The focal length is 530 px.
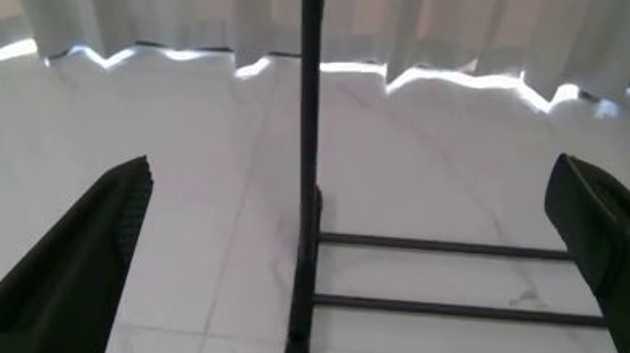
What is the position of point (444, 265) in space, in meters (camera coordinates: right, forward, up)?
(0.241, 0.970, -0.166)

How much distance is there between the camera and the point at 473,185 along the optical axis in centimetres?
114.4

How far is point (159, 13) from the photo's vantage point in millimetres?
1429

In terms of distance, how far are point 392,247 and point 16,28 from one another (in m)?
1.19

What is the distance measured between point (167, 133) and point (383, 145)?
506 millimetres

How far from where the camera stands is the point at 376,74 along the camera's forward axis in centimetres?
146.2

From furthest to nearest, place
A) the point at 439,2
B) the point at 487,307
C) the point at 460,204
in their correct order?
the point at 439,2, the point at 460,204, the point at 487,307

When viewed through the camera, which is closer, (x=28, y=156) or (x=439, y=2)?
(x=28, y=156)

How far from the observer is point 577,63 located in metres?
1.37

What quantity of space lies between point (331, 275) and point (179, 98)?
2.179 ft

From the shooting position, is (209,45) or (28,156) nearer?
(28,156)

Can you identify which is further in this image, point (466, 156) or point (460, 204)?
point (466, 156)

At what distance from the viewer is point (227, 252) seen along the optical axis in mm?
974

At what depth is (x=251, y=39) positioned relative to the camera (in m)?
1.40

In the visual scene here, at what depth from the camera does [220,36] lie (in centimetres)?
145.2

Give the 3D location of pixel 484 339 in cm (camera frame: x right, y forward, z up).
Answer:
(28.1, 86.0, -26.9)

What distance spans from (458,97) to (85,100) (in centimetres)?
96.4

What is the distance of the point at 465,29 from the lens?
138.6cm

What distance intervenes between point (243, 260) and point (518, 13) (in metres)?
0.94

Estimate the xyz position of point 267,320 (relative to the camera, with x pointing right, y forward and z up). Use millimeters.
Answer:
(-78, 873, -241)

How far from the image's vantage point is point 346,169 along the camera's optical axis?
1.17 meters

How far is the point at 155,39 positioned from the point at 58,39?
25.7cm

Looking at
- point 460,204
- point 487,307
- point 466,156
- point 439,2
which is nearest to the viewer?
point 487,307
